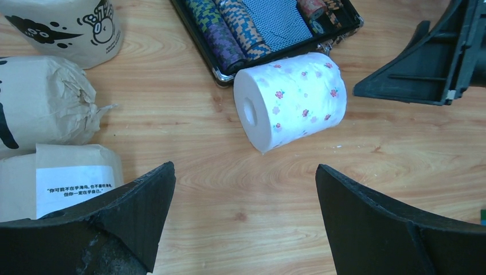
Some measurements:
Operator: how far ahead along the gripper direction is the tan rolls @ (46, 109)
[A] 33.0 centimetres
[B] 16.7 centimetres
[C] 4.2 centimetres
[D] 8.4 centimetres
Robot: [D]
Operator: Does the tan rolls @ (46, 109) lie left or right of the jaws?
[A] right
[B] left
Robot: [B]
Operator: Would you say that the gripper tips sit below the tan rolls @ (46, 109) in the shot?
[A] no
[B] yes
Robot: [B]
